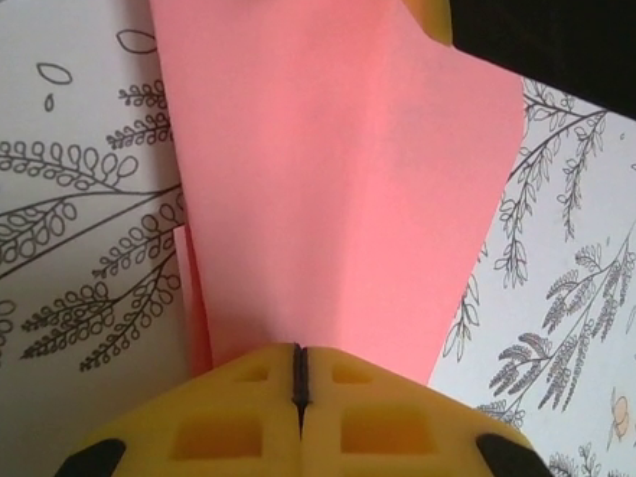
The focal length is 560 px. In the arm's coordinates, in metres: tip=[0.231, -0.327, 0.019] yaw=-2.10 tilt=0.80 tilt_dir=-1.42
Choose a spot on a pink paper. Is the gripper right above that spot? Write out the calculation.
Pink paper: pixel (346, 143)
Spot straight below the gripper: (281, 367)
Offset right in the picture ~ 0.013 m
Offset up in the picture ~ 0.039 m
Picture right, in the arm's axes = (cos(yaw), sin(yaw)) = (cos(-2.10), sin(-2.10)) = (-0.505, -0.863)
Picture up, in the arm's axes = (-sin(yaw), cos(yaw)) = (0.863, -0.505)
Move = offset right * picture right + offset up * picture up = 0.013 * (-0.505, -0.863) + 0.039 * (0.863, -0.505) = (0.027, -0.031) m
Goal = tip + move = (0.231, -0.327) + (0.027, -0.031) = (0.258, -0.358) m
Length of the move = sqrt(0.027**2 + (-0.031)**2) = 0.041 m
Lined up (within 0.02 m)? 0.041 >= 0.02, so no
